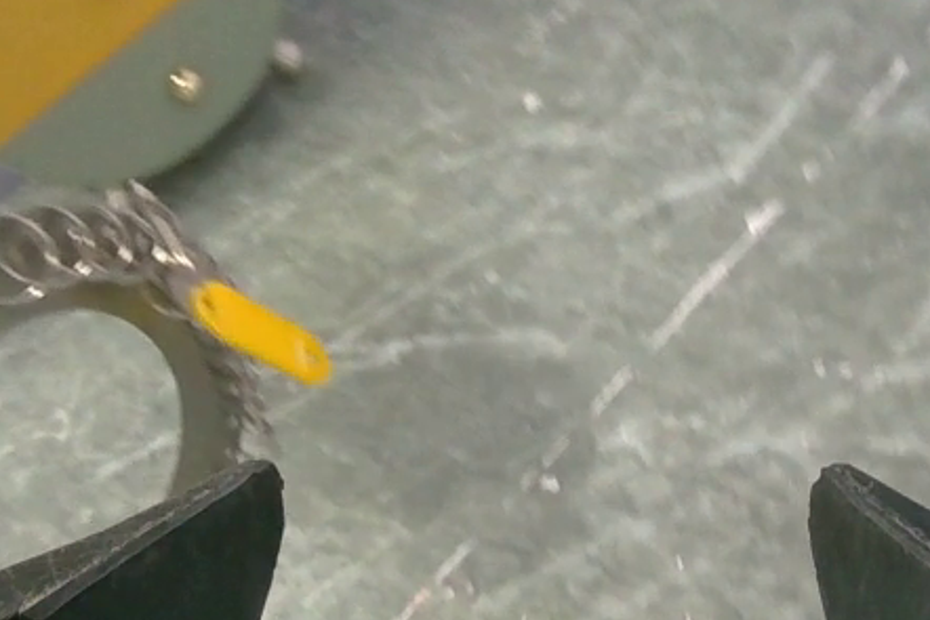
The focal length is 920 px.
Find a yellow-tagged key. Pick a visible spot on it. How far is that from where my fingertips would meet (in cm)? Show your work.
Where the fingertips would meet: at (545, 482), depth ≈ 14.9 cm
Yellow-tagged key: at (245, 324), depth ≈ 25.6 cm
Ahead = object depth − fingertip depth = 25.6 − 14.9 = 10.7 cm
Right of the fingertips ≈ -8.8 cm
Down from the fingertips ≈ -3.1 cm
Distance = √(ahead² + right² + down²) = √(10.7² + (-8.8)² + (-3.1)²) = 14.2 cm
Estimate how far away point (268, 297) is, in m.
0.507
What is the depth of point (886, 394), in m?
0.364
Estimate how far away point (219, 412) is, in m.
0.273
